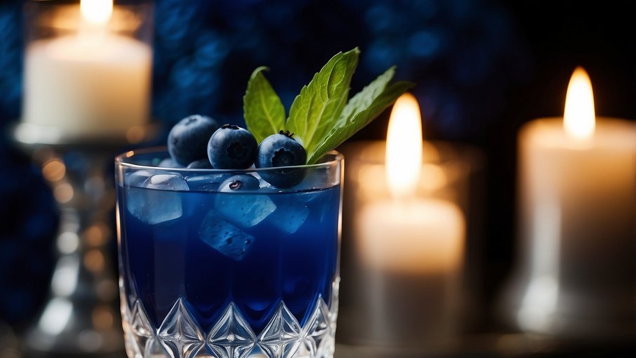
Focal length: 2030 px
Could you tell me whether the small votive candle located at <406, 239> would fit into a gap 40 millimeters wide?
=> no
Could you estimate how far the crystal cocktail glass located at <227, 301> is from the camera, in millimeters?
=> roughly 616 millimeters
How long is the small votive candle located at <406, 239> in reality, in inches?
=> roughly 4 inches
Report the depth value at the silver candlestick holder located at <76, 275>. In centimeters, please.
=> roughly 85 centimeters
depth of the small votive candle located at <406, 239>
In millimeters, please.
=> roughly 836 millimeters
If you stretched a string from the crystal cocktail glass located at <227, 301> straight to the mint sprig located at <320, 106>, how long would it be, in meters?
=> roughly 0.07 meters
